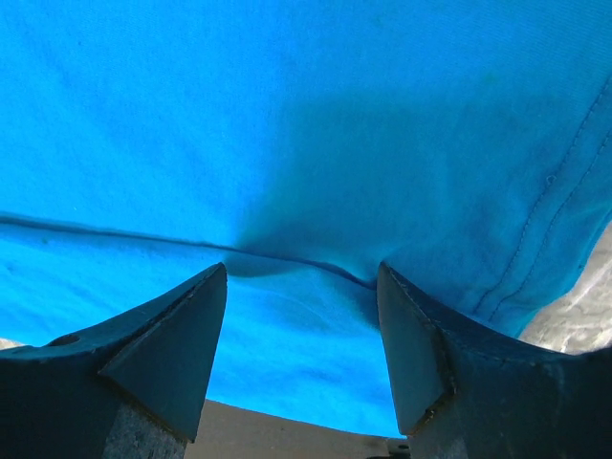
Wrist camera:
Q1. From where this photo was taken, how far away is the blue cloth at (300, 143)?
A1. 12.2 cm or so.

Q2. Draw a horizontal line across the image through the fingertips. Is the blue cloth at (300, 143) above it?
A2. Yes.

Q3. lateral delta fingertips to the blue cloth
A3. Looks like 0.1 cm to the right.

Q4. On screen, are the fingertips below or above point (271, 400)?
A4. In the 2D image, the fingertips are above point (271, 400).

